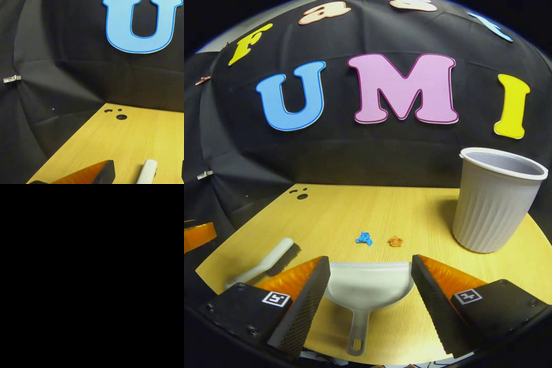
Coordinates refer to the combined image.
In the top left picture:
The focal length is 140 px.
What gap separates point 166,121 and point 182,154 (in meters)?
0.23

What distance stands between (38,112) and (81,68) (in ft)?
1.15

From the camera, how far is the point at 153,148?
41.1cm

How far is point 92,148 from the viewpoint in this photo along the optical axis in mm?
462

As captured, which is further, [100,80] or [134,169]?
[100,80]

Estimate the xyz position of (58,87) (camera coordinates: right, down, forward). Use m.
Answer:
(-0.185, -0.025, 0.766)

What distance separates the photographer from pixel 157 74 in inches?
22.65

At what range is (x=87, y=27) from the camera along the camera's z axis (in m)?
0.62

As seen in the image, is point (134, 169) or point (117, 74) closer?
point (134, 169)

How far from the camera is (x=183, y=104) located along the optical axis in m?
0.57

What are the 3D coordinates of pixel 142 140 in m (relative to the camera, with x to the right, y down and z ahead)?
(0.174, 0.204, 0.464)

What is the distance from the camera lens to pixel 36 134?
0.72m

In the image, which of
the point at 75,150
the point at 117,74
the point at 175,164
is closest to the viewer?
the point at 175,164

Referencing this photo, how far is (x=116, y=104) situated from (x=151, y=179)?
539 millimetres

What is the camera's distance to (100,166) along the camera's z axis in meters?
0.14

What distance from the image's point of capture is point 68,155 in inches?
17.39

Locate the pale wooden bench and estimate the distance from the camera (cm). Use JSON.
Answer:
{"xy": [155, 135], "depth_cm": 47.6}

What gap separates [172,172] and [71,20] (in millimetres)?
832
